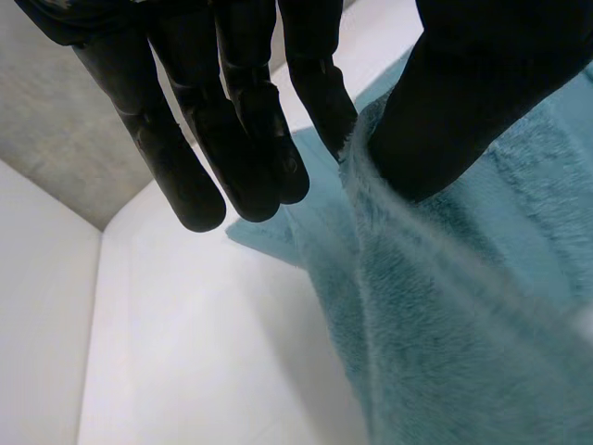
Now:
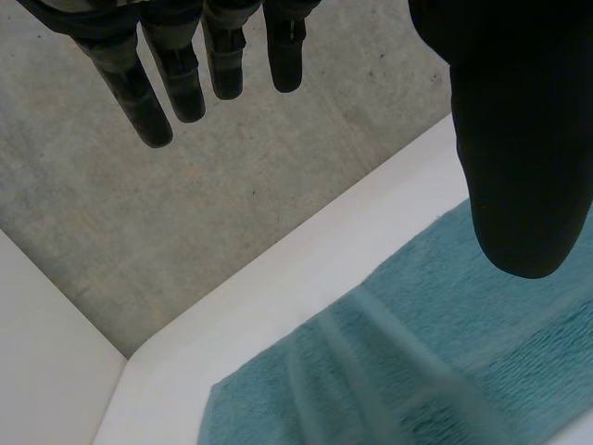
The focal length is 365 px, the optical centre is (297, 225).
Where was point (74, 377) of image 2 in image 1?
[57, 248]
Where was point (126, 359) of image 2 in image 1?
[101, 231]
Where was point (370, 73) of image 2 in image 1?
out of view
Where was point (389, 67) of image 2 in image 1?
out of view
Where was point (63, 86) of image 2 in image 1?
out of view
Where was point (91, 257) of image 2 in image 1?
[37, 128]
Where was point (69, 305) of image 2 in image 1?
[27, 181]
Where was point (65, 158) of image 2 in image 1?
out of view
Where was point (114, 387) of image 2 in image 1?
[97, 255]
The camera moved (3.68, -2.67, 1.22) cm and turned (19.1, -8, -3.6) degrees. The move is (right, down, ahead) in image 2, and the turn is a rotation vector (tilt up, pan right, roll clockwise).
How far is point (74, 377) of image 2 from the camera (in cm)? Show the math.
Same point in image 1: (57, 248)
Lens distortion: small
Without the rotation = (57, 248) rotated by (-19.1, 8, 3.6) degrees = (106, 356)
Shift in x = 106 - 74 = 32 px
Pixels from centre = 106 - 297 = -191 px
Depth = (focal length * move right - pixels from centre * move ahead) / shift = (365 * 3.68 - (-191) * 1.22) / 32 = (1343.2 - (-233.02)) / 32 = 1576.22 / 32 = 49.3 cm
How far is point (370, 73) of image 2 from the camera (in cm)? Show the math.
Same point in image 1: out of view, so can't triangulate
Depth ~ 67.8 cm
